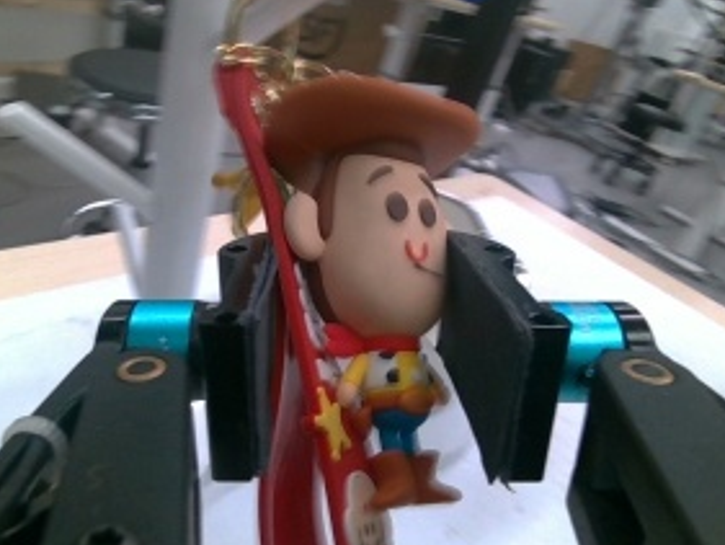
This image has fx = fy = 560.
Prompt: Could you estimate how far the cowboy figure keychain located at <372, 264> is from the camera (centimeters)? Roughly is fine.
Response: Somewhere near 10 centimeters.

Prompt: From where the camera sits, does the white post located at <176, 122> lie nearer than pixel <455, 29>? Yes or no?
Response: Yes

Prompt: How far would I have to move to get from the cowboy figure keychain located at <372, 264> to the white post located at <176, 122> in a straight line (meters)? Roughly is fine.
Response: About 0.09 meters, straight-line.

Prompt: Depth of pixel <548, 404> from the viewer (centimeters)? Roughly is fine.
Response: Estimated at 8 centimeters.

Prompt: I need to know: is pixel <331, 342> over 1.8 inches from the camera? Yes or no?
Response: Yes

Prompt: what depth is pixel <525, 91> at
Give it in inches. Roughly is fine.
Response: 150 inches.

